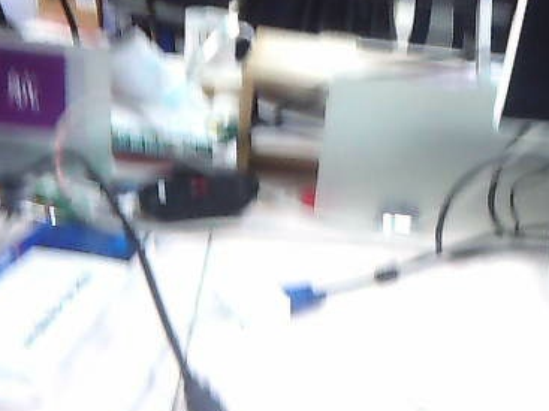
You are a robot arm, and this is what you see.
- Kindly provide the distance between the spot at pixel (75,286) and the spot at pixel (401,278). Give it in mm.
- About 270mm
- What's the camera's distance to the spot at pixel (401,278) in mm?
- About 605mm
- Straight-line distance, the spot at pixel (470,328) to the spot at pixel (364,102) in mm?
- About 235mm
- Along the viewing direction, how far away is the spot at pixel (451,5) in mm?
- About 776mm
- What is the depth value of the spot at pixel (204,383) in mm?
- About 444mm
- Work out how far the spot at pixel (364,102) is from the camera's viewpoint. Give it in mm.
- About 642mm
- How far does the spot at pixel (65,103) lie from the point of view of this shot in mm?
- About 638mm
